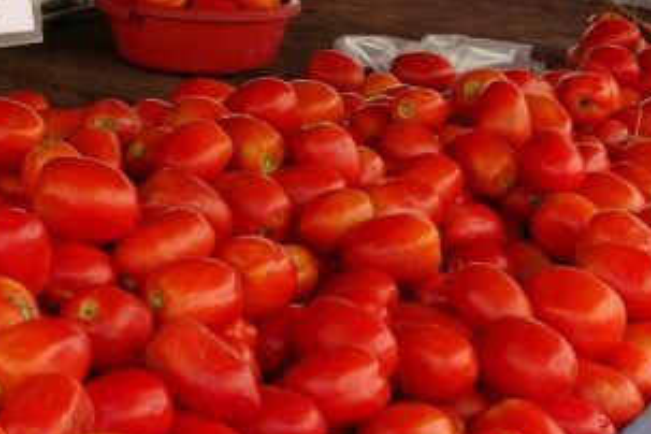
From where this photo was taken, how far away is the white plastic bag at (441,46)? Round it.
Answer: ~8 ft
